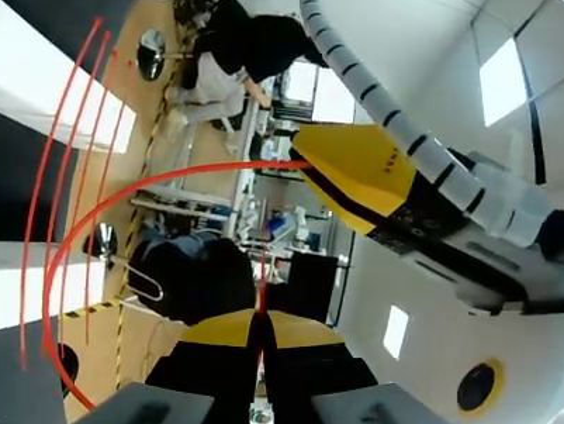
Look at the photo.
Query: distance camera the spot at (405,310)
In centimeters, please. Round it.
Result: Around 326 centimeters.
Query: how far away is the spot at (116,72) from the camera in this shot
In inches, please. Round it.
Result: Around 53 inches.
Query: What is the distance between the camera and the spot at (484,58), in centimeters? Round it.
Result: Around 199 centimeters.
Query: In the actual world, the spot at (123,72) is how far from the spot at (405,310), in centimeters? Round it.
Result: Around 366 centimeters.
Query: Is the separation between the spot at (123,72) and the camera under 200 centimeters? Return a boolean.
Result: True
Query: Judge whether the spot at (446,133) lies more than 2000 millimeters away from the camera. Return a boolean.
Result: True
